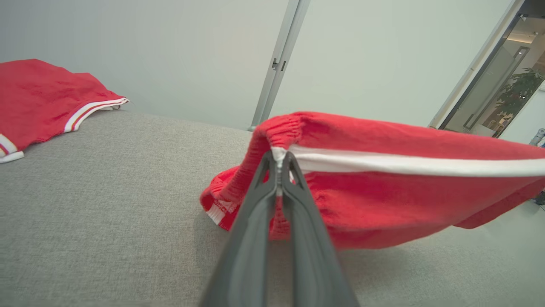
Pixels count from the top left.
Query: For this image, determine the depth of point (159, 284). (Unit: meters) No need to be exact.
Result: 0.16 m
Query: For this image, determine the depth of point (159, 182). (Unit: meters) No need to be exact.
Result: 0.25 m
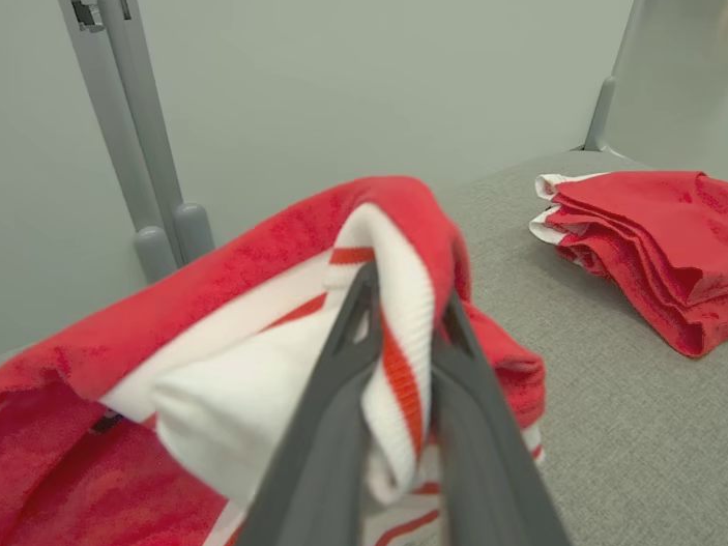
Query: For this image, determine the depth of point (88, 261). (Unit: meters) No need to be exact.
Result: 0.59 m
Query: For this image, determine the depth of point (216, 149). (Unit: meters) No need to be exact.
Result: 0.63 m
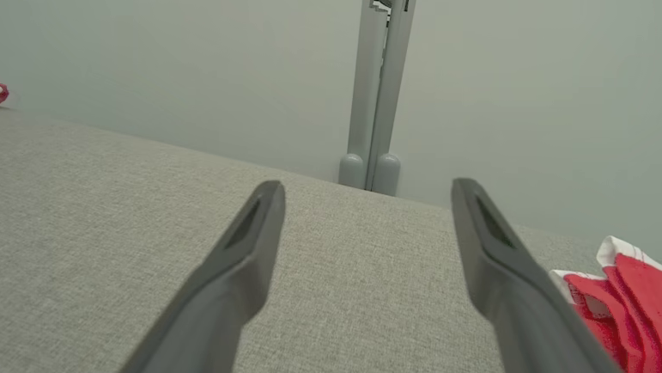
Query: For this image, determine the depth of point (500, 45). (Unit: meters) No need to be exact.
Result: 0.55 m
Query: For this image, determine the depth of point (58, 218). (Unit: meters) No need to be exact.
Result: 0.28 m
